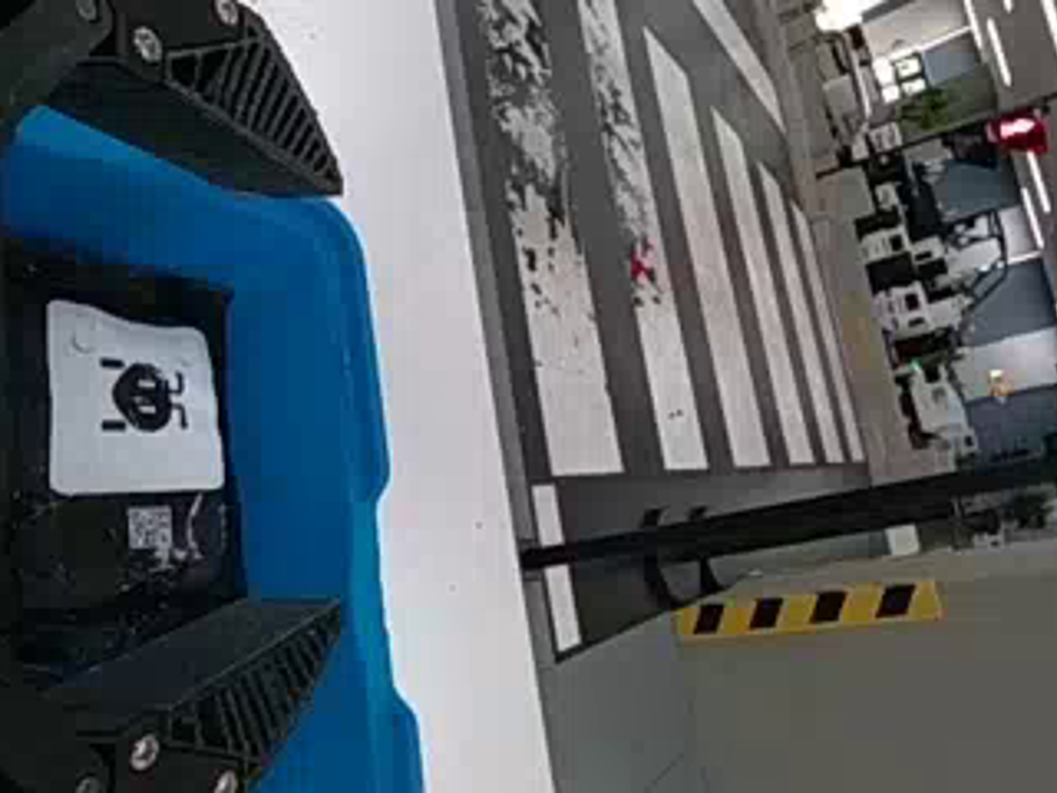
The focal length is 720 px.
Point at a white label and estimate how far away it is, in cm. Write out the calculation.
Pixel: (137, 434)
Endpoints: (133, 326), (137, 491)
Apparent size = sqrt((137 - 133)^2 + (491 - 326)^2) = 165 px
Physical size: about 6.0 cm
Distance = focal length * physical size / apparent size = 720 * 6.0 / 165 = 26.2 cm
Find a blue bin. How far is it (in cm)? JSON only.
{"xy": [97, 203], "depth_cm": 24.1}
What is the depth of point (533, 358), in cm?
197.2
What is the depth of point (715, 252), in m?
3.75
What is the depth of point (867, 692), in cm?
200.7
